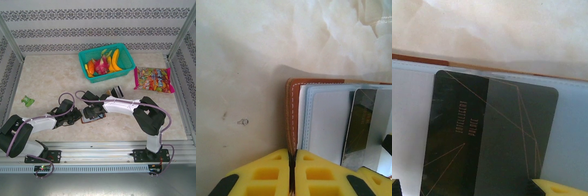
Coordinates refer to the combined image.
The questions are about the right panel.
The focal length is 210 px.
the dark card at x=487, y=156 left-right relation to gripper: right
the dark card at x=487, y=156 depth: 0.10 m
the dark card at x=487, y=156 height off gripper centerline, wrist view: up: 0.01 m
